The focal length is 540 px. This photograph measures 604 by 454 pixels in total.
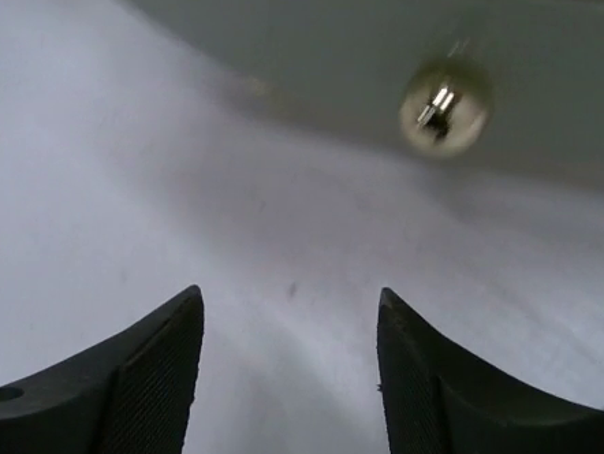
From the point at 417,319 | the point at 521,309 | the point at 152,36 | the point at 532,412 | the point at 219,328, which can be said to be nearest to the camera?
the point at 532,412

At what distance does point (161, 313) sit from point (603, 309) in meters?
0.133

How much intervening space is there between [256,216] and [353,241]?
0.039 m

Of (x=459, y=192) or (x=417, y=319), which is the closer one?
(x=417, y=319)

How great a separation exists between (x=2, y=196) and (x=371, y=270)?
0.550 feet

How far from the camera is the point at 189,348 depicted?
0.130 metres

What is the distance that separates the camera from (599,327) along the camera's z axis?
6.41 inches

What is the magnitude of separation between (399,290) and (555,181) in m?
0.064

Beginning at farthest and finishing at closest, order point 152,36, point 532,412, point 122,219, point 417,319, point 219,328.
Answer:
1. point 152,36
2. point 122,219
3. point 219,328
4. point 417,319
5. point 532,412

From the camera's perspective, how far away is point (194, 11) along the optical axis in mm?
155

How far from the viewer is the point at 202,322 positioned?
14.6 cm

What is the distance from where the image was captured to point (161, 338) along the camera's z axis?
106 mm

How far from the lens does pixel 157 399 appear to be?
10.4cm

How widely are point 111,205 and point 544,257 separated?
16.6 cm

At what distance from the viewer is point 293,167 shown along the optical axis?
0.205m

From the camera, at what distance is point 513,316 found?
17.0 cm

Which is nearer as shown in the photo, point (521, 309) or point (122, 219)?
point (521, 309)

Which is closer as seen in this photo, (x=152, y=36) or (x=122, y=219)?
(x=122, y=219)

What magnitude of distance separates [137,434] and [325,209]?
119mm

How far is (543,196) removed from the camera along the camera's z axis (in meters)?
0.178

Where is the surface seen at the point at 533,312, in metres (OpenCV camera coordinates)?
(0.074, 0.027, 0.169)

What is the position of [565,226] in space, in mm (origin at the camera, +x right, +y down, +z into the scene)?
(87, 0, 174)

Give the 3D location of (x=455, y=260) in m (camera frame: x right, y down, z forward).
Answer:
(0.052, 0.011, 0.180)
